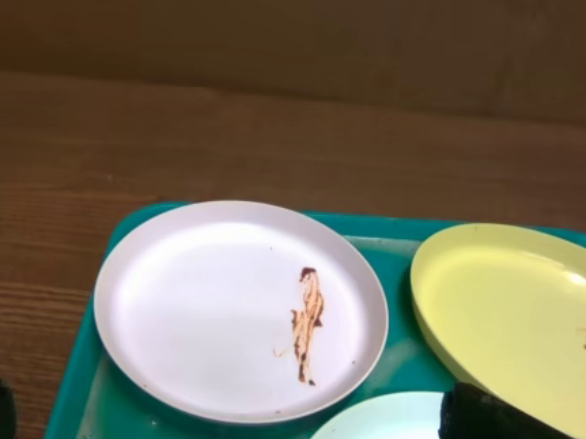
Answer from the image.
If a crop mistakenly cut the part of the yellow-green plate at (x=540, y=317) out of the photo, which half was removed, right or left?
Right
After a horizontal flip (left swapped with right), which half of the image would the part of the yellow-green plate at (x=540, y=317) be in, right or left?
Left
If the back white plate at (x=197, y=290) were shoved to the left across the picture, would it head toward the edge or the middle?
The edge
